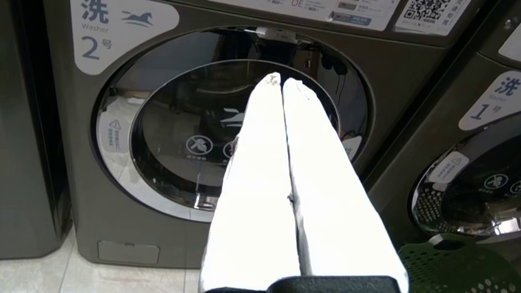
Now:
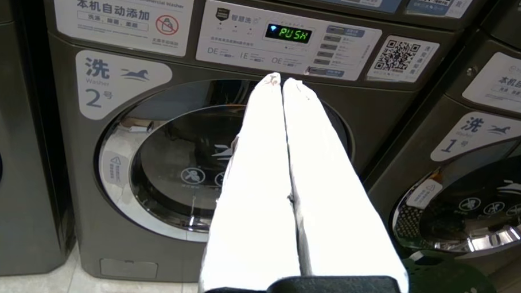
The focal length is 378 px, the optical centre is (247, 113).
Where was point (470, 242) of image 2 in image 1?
[495, 224]
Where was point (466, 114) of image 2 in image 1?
[502, 73]
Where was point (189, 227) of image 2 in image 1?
[194, 206]
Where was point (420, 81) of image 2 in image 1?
[453, 35]
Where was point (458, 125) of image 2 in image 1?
[492, 87]
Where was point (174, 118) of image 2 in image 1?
[181, 74]
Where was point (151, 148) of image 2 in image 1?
[154, 110]
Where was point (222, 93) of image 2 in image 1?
[233, 45]
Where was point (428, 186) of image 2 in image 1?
[454, 159]
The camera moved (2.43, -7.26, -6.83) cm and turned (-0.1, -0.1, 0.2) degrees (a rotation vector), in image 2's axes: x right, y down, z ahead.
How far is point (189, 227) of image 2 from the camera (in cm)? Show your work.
Match in image 1: (194, 206)
Lens distortion: small
Corrected for the turn = (194, 206) rotated by (0.1, 0.1, -0.2) degrees = (195, 205)
Shift in y = 205 − 227 = -22 px
Pixels from centre = 205 − 113 = 92 px
Depth = (focal length × move down − pixels from centre × move ahead) ÷ shift = (378 × (-7.26) − 92 × (-6.83)) ÷ (-22) = (-2744.28 − (-628.36)) ÷ (-22) = -2115.92 ÷ (-22) = 96.2 cm
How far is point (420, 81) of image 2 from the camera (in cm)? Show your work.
Match in image 1: (453, 35)
Lens distortion: small
Corrected for the turn = (453, 35) rotated by (0.1, 0.1, -0.2) degrees = (454, 34)
Shift in y = 34 − 81 = -47 px
Pixels from centre = 34 − 113 = -79 px
Depth = (focal length × move down − pixels from centre × move ahead) ÷ shift = (378 × (-7.26) − (-79) × (-6.83)) ÷ (-47) = (-2744.28 − 539.57) ÷ (-47) = -3283.85 ÷ (-47) = 69.9 cm
